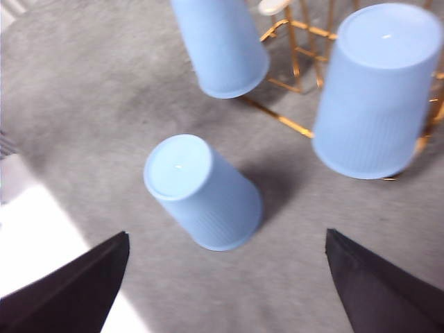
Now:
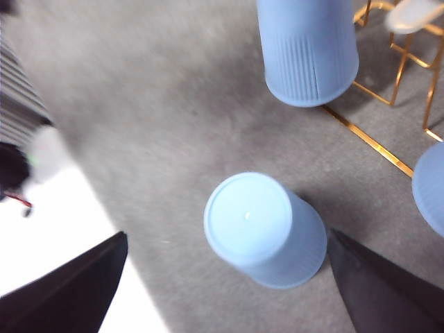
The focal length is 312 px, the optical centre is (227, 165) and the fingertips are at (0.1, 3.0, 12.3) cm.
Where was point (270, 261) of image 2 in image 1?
[196, 196]
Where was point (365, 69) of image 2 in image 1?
[279, 70]
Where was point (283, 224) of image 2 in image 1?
[204, 165]
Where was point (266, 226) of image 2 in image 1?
[193, 170]
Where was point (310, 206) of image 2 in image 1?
[245, 177]
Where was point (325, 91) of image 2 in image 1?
[243, 82]
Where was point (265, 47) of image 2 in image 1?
[190, 50]
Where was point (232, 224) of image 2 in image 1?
[167, 174]
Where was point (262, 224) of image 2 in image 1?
[189, 170]
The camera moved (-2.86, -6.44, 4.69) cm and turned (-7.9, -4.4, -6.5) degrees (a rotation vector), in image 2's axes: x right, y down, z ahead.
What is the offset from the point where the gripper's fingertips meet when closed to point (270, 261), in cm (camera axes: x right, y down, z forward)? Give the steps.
Match in image 1: (196, 196)
Lens distortion: small
Without the rotation = (196, 196) rotated by (7.9, 4.4, 6.5) degrees = (219, 151)
Parallax in y = 151 - 261 = -110 px
Pixels from centre = 151 - 165 = -14 px
Depth = (focal length * move down - pixels from centre * move ahead) / parallax = (312 * (-6.44) - (-14) * 4.69) / (-110) = (-2009.28 - (-65.66)) / (-110) = -1943.62 / (-110) = 17.7 cm
Right of the camera = (x - centre x) * depth / focal length = (270 - 227) * 17.7 / 312 = 2.4 cm
Down from the camera = (y - centre y) * depth / focal length = (261 - 165) * 17.7 / 312 = 5.4 cm
From the fingertips = (right, down, depth) - fingertips = (2.4, 5.4, 17.7) - (0.1, 3.0, 12.3) = (2.3, 2.4, 5.4) cm
Between the fingers? no
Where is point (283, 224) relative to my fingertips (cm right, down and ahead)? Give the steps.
Match in image 1: (204, 165)
Lens distortion: small
Without the rotation = (204, 165) rotated by (7.9, 4.4, 6.5) degrees = (230, 121)
Parallax in y = 121 - 224 = -103 px
Pixels from centre = 121 - 165 = -44 px
Depth = (focal length * move down - pixels from centre * move ahead) / parallax = (312 * (-6.44) - (-44) * 4.69) / (-103) = (-2009.28 - (-206.36)) / (-103) = -1802.92 / (-103) = 17.5 cm
Right of the camera = (x - centre x) * depth / focal length = (283 - 227) * 17.5 / 312 = 3.1 cm
Down from the camera = (y - centre y) * depth / focal length = (224 - 165) * 17.5 / 312 = 3.3 cm
From the fingertips = (right, down, depth) - fingertips = (3.1, 3.3, 17.5) - (0.1, 3.0, 12.3) = (3.0, 0.3, 5.2) cm
Between the fingers? no
